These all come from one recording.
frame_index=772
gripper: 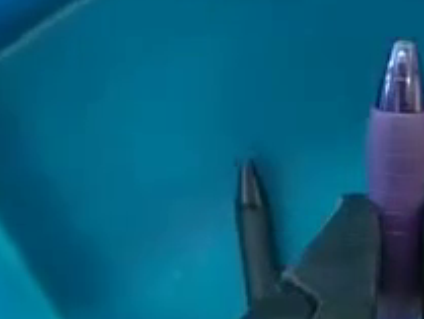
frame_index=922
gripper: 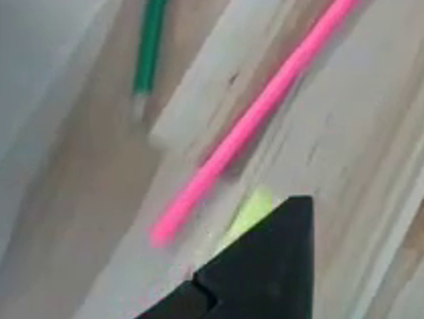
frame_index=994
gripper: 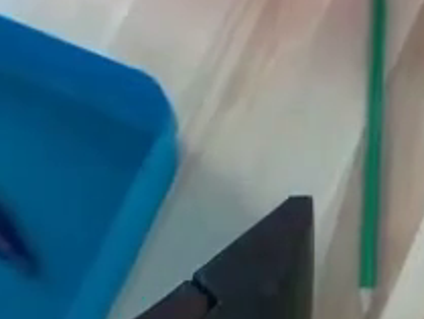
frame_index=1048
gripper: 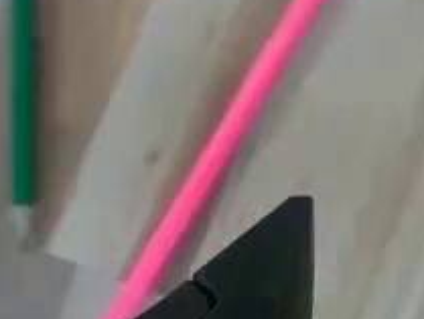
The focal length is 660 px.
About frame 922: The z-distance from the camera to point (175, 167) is 0.29 m.
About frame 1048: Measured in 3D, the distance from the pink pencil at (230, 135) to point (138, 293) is 0.06 m.
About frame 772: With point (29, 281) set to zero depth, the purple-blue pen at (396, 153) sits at -0.12 m.
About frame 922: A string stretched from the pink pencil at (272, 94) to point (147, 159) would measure 0.06 m.
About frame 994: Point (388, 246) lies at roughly 0.30 m from the camera.
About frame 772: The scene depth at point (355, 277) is 0.07 m.
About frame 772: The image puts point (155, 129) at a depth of 0.20 m.
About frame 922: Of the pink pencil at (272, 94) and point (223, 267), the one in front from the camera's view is point (223, 267).
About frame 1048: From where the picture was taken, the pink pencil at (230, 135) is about 0.21 m away.
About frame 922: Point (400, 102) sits 0.32 m from the camera.
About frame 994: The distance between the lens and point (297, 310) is 0.09 m.
